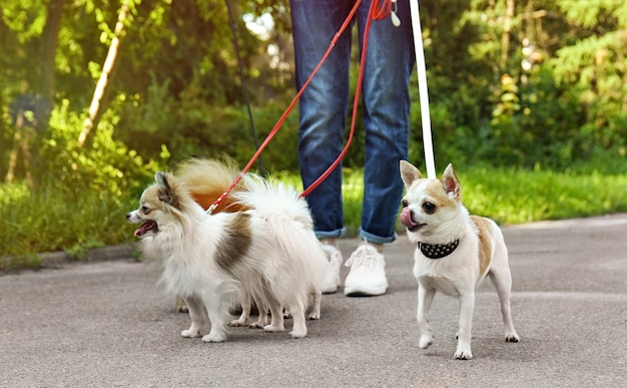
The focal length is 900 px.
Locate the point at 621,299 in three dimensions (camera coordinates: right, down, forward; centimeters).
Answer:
(160, 55, 469)

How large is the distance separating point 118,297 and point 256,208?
5.30ft

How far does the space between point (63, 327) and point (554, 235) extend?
5188mm

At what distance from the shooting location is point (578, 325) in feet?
13.2

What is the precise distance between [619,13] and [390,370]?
1812 centimetres

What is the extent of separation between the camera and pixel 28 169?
9336 millimetres

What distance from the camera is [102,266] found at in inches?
259

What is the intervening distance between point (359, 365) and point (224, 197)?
4.00 feet

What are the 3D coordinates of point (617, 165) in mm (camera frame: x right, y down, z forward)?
(5199, -480, 15406)

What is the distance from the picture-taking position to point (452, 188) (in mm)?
3156

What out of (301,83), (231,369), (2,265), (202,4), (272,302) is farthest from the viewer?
(202,4)

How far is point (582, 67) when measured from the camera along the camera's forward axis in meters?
20.6

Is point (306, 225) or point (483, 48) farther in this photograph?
point (483, 48)

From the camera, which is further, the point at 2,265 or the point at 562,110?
the point at 562,110

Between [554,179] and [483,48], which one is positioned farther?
[483,48]

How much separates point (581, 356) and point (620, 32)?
17937 millimetres

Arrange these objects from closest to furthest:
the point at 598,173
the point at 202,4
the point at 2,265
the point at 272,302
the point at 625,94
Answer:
the point at 272,302 → the point at 2,265 → the point at 202,4 → the point at 598,173 → the point at 625,94

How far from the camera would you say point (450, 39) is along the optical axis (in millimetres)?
17547

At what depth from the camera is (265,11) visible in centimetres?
1010

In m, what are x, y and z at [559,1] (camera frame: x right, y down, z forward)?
(5.86, -4.58, 21.47)

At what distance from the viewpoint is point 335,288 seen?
4883 millimetres

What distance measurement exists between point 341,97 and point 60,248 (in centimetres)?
320

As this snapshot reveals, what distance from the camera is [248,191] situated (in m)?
4.00
